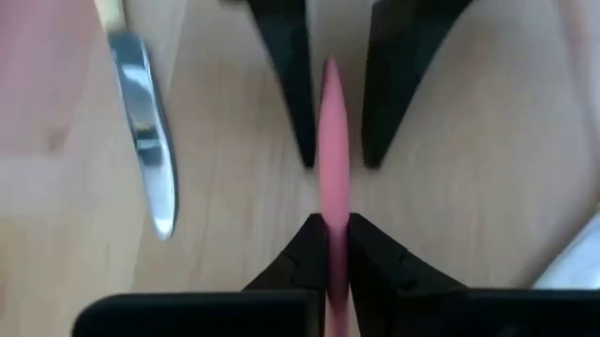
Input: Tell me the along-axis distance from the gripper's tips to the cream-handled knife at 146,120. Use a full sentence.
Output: Depth-wise, along the approach, the cream-handled knife at 146,120 lies in front of the fingers by 4.0 cm.
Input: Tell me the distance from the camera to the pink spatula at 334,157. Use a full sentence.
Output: From where the picture was taken, the pink spatula is about 10.3 cm away.
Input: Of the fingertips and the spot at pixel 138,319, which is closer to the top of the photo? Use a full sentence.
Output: The fingertips are nearer the top of the photo than the spot at pixel 138,319.
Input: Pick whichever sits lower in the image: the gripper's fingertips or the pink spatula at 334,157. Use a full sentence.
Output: In the image, the gripper's fingertips appear lower than the pink spatula at 334,157.
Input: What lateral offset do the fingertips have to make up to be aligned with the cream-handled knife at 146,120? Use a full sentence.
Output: The side offset from the fingertips to the cream-handled knife at 146,120 works out to 8.1 cm to the left.
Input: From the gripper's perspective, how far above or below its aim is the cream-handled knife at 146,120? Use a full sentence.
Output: Viewed through the wrist-mounted camera, the cream-handled knife at 146,120 is displaced vertically from the gripper's boresight by 3.1 cm up.
